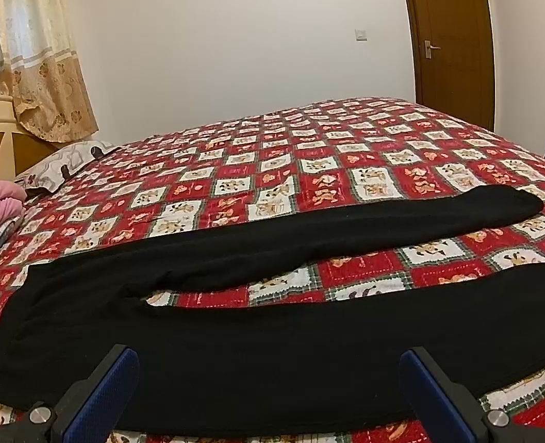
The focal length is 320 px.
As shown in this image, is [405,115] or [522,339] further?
[405,115]

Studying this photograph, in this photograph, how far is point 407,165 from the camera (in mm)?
629

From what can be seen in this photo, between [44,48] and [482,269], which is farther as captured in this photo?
[44,48]

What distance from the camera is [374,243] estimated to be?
374mm

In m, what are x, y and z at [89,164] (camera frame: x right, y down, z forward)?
(-0.808, -0.275, 1.235)

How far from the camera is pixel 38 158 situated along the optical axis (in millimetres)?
1273

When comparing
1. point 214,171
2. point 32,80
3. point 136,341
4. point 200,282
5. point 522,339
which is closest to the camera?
point 522,339

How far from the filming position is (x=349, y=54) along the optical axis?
2.163 m

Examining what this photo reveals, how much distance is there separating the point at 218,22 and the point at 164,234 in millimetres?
2074

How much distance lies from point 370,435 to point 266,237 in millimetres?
293

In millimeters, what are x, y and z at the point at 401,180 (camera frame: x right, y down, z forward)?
(244, -82, 566)

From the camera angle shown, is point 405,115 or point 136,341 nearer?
point 136,341

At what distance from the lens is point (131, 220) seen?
59.6 centimetres

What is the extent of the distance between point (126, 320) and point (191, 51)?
2.208 meters

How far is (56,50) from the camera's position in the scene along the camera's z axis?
1343 mm

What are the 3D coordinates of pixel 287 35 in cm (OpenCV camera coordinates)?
(11.8, -138.8, 206.2)

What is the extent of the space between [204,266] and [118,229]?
0.297 meters

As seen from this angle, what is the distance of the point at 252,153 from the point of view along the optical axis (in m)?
0.877

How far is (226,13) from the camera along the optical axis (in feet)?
6.353

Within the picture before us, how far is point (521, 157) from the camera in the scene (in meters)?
0.615

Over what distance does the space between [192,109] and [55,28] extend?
46.70 inches

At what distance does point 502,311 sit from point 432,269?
9.8 cm

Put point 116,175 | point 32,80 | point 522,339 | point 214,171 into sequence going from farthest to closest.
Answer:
point 32,80 > point 116,175 > point 214,171 > point 522,339
